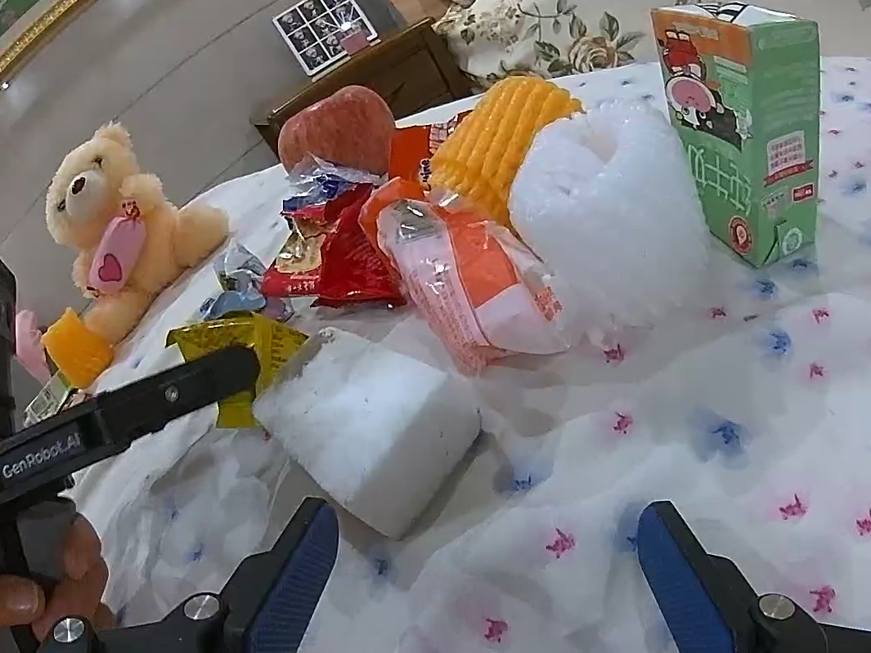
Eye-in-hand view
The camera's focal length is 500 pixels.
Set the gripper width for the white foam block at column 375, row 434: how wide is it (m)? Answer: 0.048
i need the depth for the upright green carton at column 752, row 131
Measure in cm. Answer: 12.2
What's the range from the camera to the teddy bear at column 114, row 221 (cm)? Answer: 38.5
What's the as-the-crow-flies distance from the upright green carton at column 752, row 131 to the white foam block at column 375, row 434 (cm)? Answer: 14.3
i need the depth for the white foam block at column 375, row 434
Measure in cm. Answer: 14.1
